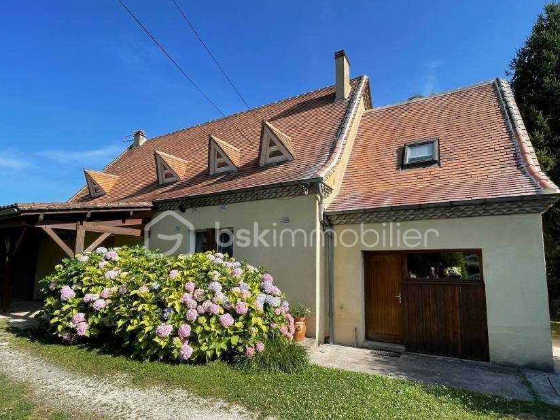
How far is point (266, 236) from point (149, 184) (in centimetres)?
715

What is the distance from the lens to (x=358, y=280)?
745 cm

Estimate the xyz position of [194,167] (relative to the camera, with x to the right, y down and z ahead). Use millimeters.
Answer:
(-3424, -1662, 12163)

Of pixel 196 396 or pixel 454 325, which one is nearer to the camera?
pixel 196 396

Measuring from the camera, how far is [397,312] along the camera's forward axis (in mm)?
7189

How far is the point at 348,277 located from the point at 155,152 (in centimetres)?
929

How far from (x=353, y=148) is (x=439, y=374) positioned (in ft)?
24.6

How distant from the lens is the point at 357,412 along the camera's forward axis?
3.66m

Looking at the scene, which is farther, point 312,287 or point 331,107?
point 331,107

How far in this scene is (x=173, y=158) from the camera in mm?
12442

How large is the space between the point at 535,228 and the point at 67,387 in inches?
353

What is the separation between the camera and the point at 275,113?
1292 cm

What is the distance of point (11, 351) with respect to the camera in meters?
6.06

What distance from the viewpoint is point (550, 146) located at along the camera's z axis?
40.4 ft

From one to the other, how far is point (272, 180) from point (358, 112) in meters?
5.25

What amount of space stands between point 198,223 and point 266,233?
106 inches

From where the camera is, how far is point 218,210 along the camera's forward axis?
9.28m

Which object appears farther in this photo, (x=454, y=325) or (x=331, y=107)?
(x=331, y=107)

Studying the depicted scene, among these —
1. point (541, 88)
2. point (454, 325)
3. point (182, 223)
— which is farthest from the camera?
point (541, 88)

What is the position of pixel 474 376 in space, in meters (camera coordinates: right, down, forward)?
(3.65, 3.13, 5.08)

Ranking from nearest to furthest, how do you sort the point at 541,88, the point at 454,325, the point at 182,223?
the point at 454,325 < the point at 182,223 < the point at 541,88

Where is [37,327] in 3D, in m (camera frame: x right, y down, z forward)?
(-6.37, 3.13, 7.70)

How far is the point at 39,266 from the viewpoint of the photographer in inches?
568
